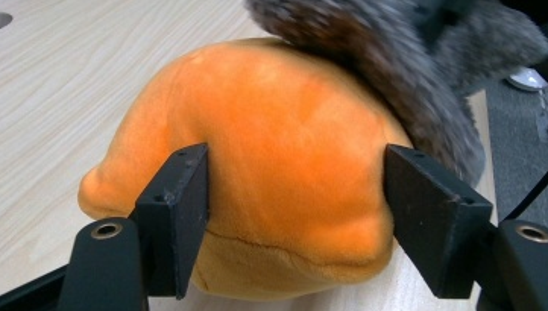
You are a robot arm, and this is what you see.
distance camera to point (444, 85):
11.1cm
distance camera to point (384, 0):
10.2cm
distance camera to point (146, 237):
6.8cm
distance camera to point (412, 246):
8.4cm
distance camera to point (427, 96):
10.9cm
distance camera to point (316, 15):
10.6cm
